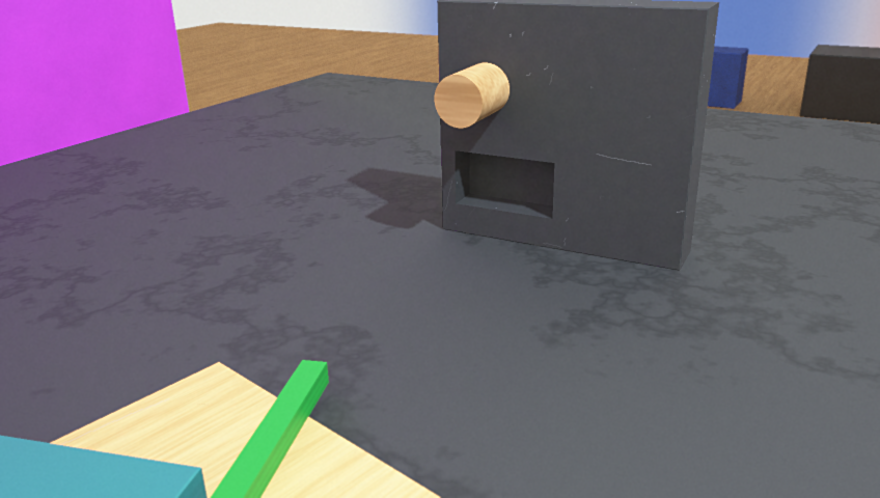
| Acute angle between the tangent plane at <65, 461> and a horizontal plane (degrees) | 0° |
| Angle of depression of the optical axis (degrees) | 24° |
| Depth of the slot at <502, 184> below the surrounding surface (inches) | 0.6 inches |
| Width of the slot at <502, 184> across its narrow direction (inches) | 1.1 inches |
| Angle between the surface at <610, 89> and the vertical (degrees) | 0° |
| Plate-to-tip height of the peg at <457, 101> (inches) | 1.1 inches |
